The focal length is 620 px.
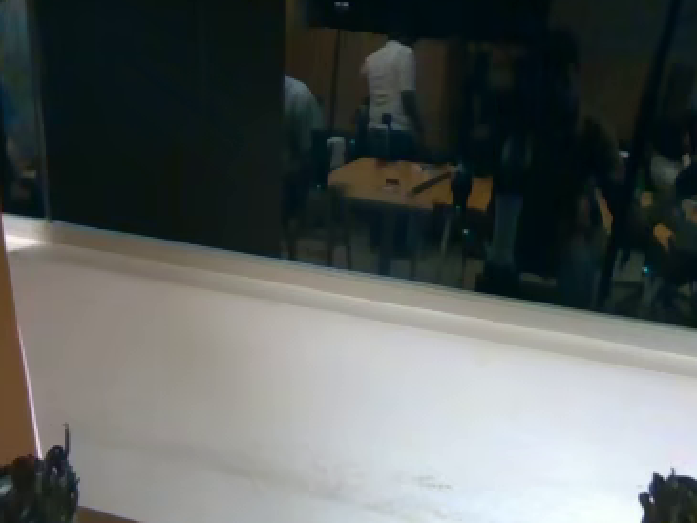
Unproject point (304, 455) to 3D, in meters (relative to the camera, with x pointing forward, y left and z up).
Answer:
(0.725, 0.051, -0.229)

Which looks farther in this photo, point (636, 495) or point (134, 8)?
point (134, 8)

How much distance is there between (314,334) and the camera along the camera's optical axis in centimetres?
67.5

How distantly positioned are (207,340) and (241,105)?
28.6 cm

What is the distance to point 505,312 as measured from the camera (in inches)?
25.10

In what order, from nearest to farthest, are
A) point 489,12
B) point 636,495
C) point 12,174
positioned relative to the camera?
point 636,495, point 489,12, point 12,174

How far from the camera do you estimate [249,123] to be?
77.1 centimetres

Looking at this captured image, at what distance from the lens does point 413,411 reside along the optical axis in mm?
669

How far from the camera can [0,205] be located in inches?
30.45

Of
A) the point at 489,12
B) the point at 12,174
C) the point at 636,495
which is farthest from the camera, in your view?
the point at 12,174

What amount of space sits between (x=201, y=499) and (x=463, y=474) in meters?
0.342

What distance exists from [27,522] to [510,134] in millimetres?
709

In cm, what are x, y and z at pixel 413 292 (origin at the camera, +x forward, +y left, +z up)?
(66.3, -7.0, -3.4)

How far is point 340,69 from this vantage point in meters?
0.752

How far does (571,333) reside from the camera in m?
0.608

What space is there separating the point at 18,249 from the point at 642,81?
75.1 centimetres

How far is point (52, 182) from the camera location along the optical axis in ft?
2.542

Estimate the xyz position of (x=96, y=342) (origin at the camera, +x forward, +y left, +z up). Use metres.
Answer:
(0.759, 0.305, -0.099)

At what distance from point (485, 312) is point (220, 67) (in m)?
0.426

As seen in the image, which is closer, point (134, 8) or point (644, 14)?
point (644, 14)

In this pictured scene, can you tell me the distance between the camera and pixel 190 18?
74.0 centimetres

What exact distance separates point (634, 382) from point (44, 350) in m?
0.690

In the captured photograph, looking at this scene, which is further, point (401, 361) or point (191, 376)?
point (191, 376)
